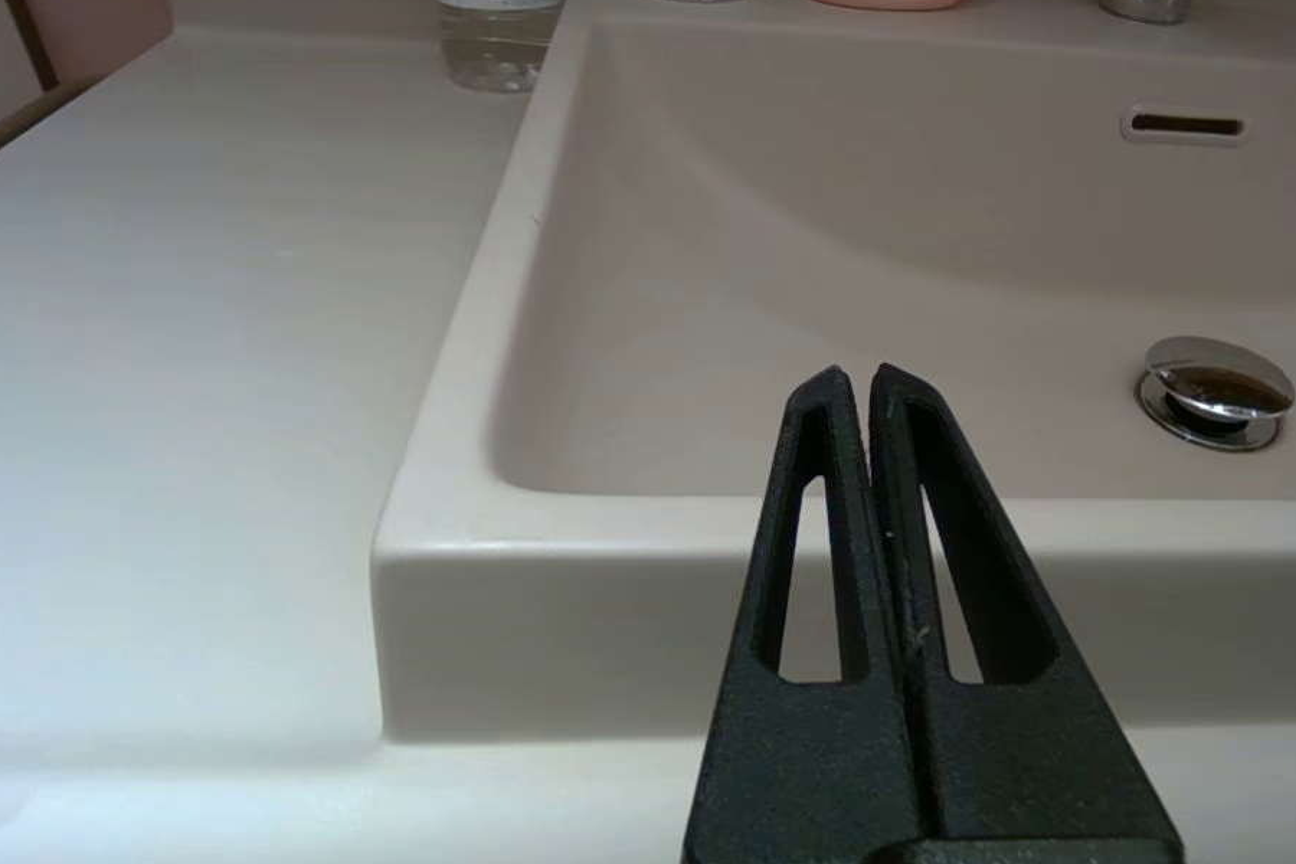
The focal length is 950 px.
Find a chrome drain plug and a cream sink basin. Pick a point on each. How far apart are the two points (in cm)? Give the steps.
Chrome drain plug: pixel (1214, 390), depth ~ 41.0 cm
Cream sink basin: pixel (824, 186), depth ~ 45.1 cm
Offset in the image plane ~ 19.6 cm
Depth offset = 45.1 - 41.0 = 4.1 cm
Total distance = sqrt(offset in the image plane**2 + depth offset**2) = sqrt(19.6**2 + 4.1**2) = 20.0 cm
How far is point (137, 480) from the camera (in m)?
0.251
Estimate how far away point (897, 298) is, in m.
0.460
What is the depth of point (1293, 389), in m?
0.413
